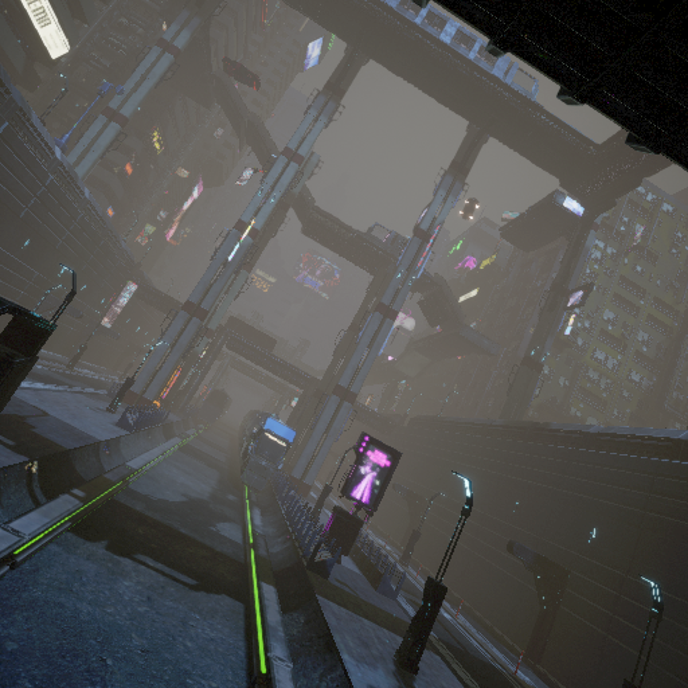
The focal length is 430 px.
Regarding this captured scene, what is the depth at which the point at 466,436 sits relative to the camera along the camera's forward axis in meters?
41.2

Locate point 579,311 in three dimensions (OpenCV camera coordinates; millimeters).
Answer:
(31358, -4459, 58990)

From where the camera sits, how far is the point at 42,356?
118 feet

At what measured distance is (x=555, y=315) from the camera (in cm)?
4640

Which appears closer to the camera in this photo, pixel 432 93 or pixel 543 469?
pixel 543 469

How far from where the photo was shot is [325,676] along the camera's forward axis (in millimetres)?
10819

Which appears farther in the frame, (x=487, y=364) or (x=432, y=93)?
(x=487, y=364)

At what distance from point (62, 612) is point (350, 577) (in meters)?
13.3

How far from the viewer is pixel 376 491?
861 inches

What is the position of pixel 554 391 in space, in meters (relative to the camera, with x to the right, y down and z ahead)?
(27.43, 6.20, 57.97)

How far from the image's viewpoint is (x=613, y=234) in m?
63.1

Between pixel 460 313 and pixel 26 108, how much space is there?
4846 centimetres

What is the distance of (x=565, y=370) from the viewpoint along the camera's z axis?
193 ft

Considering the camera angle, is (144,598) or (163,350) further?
(163,350)

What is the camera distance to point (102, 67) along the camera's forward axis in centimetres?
5034

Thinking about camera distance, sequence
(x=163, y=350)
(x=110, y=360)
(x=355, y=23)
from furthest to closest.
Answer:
1. (x=110, y=360)
2. (x=355, y=23)
3. (x=163, y=350)

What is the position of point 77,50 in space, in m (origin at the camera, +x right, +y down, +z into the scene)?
(-32.43, -35.65, 49.87)

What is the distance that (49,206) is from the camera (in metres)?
30.3

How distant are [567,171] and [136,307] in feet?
183

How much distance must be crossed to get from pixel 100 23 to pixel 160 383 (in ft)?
157

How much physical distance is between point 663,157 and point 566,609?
38939 mm

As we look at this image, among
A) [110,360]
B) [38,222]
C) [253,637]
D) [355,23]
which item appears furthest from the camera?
[110,360]

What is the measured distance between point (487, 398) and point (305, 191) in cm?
3770
